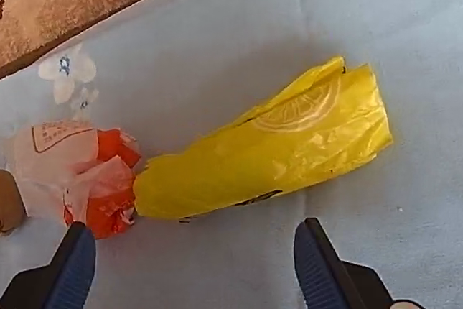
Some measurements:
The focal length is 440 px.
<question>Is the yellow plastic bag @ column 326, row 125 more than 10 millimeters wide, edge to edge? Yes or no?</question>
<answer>yes</answer>
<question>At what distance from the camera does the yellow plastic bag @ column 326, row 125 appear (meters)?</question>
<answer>about 0.137 meters</answer>
